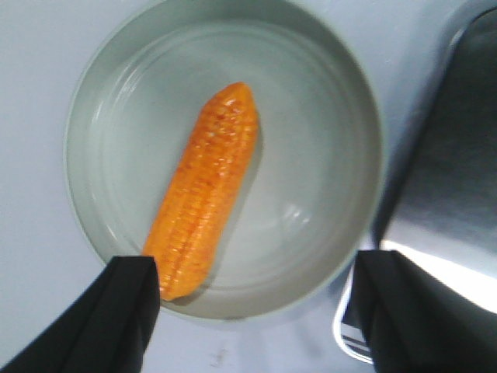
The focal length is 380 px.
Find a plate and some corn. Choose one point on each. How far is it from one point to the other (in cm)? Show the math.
Plate: at (318, 148), depth ≈ 23.1 cm
Corn: at (205, 195), depth ≈ 21.1 cm
Offset in the image plane ≈ 7.2 cm
Depth offset = 23.1 − 21.1 = 2.0 cm
Distance = √(offset in the image plane² + depth offset²) = √(7.2² + 2.0²) = 7.5 cm
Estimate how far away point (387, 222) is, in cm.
20.1
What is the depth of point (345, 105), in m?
0.219
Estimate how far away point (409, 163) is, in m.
0.193
